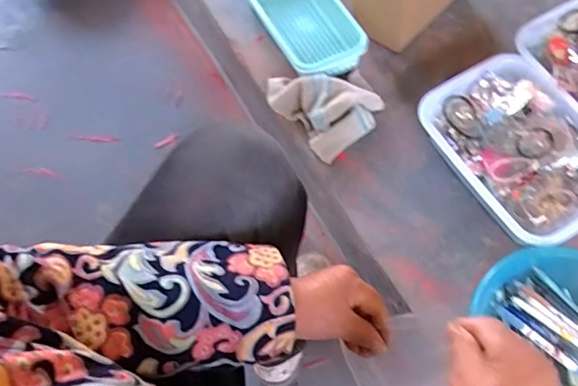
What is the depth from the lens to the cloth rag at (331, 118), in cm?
78.5
